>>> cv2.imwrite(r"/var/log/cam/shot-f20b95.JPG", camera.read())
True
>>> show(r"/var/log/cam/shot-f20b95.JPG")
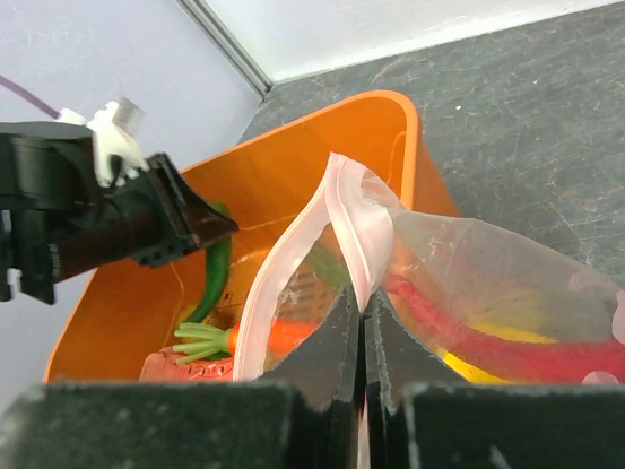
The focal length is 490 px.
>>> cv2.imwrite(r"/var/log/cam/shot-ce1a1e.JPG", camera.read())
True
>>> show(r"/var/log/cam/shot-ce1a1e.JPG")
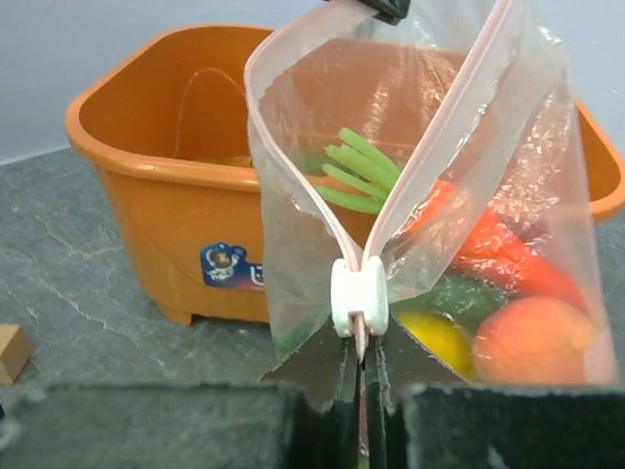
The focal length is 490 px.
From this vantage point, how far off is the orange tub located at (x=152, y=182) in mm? Approximately 301 mm.
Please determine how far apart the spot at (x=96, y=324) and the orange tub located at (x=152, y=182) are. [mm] 168 mm
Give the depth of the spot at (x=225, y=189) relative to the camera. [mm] About 295 mm from the camera.
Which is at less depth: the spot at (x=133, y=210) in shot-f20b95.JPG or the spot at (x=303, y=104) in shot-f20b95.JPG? The spot at (x=133, y=210) in shot-f20b95.JPG is closer to the camera.
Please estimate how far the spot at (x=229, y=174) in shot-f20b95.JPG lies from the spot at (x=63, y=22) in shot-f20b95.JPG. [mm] Straight line: 457 mm.
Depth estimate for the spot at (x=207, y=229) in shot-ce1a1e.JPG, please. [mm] The spot at (x=207, y=229) in shot-ce1a1e.JPG sits about 323 mm away.
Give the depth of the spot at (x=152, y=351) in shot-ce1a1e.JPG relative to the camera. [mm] That's 391 mm.
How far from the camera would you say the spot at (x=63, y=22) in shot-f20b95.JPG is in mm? Somewhere near 794 mm.
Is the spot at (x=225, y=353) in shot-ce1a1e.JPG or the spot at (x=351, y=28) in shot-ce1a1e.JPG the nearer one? The spot at (x=351, y=28) in shot-ce1a1e.JPG is closer.
